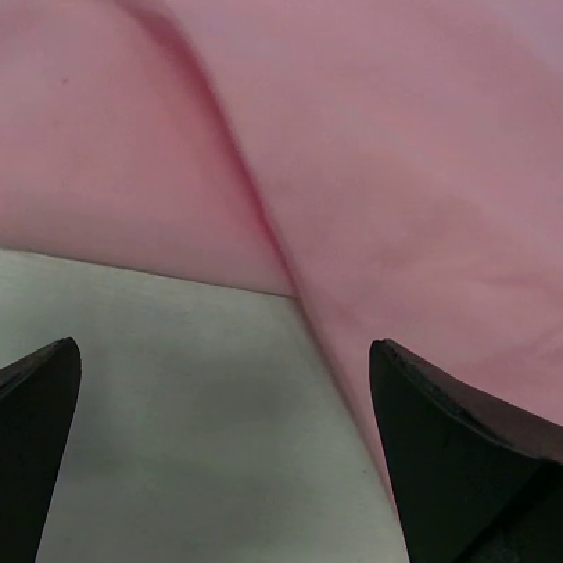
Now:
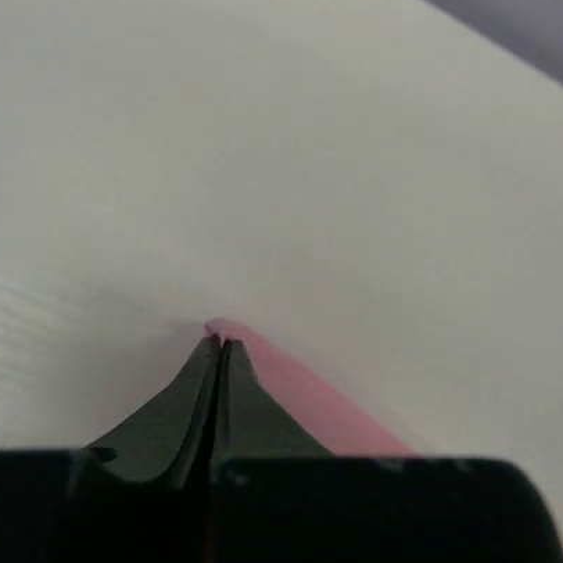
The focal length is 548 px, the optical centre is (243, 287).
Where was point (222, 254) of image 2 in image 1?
out of view
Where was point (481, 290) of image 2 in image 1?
out of view
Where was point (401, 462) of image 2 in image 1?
on the gripper
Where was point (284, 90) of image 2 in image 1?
out of view
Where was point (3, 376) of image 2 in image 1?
out of view
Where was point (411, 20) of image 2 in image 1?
out of view
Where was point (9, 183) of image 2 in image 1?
out of view
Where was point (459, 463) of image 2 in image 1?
on the gripper
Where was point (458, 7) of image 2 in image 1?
out of view
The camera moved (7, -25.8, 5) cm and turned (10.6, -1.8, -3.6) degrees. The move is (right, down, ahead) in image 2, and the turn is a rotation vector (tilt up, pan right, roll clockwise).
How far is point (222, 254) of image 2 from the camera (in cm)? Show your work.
Match in image 1: out of view, so can't triangulate
Depth by eye ≈ 20.5 cm
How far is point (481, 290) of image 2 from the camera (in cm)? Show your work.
Match in image 1: out of view, so can't triangulate
Depth by eye ≈ 23.2 cm
